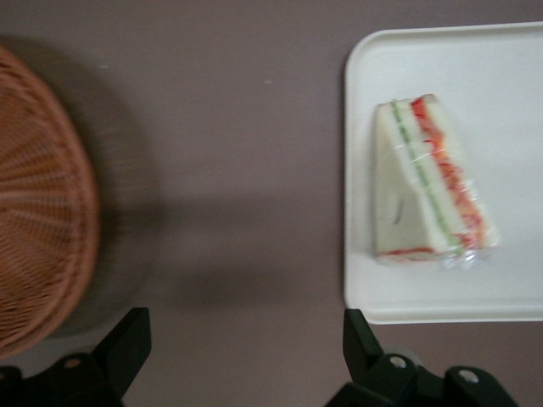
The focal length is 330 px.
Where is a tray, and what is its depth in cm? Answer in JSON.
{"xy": [484, 69], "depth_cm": 28.4}
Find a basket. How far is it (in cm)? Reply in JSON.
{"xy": [49, 239], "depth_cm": 31.2}
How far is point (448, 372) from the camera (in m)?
0.098
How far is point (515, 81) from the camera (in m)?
0.285
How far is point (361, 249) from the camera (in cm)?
31.7
